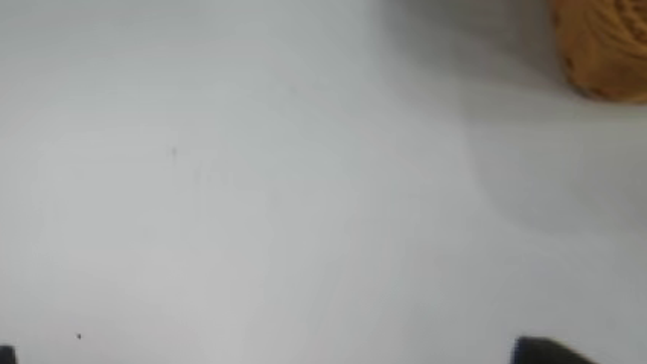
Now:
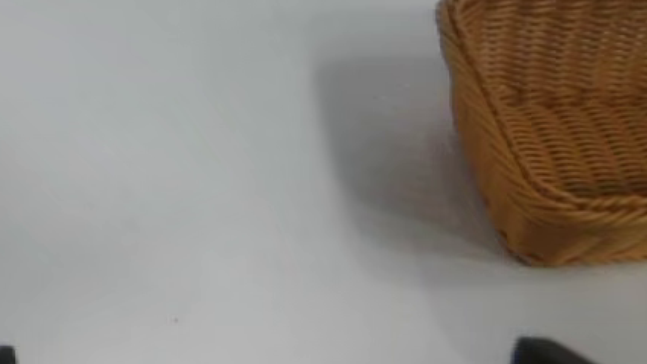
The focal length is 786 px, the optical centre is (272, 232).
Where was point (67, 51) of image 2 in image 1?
out of view
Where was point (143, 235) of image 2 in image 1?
[143, 35]
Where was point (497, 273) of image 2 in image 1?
[553, 105]
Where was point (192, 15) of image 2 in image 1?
out of view
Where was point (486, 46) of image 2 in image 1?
out of view
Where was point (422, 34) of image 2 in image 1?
out of view
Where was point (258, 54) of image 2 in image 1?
out of view
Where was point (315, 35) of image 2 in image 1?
out of view
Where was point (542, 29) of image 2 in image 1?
out of view
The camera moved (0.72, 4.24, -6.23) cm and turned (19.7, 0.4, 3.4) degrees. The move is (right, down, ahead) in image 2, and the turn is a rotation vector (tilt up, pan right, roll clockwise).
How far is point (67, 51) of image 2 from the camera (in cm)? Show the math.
Same point in image 1: out of view, so can't triangulate
Depth ≈ 56.2 cm
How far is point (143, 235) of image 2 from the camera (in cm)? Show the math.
Same point in image 1: (143, 35)
Lens distortion: small
Without the rotation = (143, 35) rotated by (-19.7, -0.4, -3.4) degrees = (137, 317)
Disparity in y = 317 - 235 = 82 px
Pixels from centre = 317 - 232 = 85 px
Depth = (focal length * move down - pixels from centre * move ahead) / disparity = (786 * 4.24 - 85 * (-6.23)) / 82 = (3332.64 - (-529.55)) / 82 = 3862.19 / 82 = 47.1 cm
